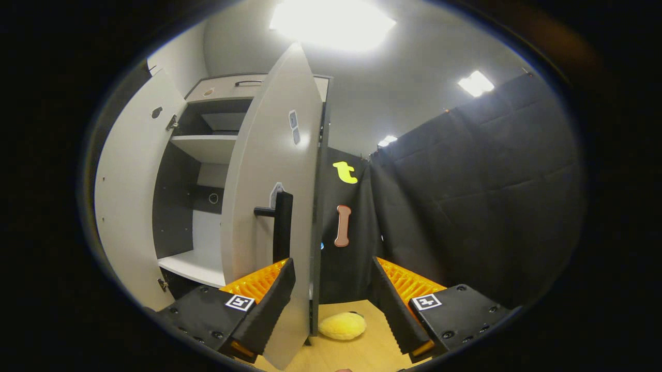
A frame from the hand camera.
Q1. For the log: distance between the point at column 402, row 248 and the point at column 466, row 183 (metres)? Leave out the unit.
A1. 0.621

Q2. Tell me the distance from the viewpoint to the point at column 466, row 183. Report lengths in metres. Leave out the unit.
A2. 0.630

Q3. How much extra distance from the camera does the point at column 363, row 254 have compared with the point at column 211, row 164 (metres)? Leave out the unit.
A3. 0.526

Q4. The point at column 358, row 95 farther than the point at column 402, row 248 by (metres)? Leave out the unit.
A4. 0.266

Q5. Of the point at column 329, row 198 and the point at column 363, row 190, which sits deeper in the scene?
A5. point at column 363, row 190

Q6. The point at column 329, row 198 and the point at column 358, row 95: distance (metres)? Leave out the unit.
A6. 1.041

